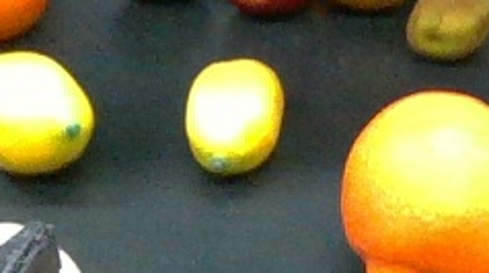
### Which side edge of the image does the rounder lemon located at 23,113 manage to be nearer to than the slimmer lemon located at 235,113, left or right?
left

### If this photo were printed on clear film and viewed from the front, would the rounder lemon located at 23,113 be on the right or left of the slimmer lemon located at 235,113?
left

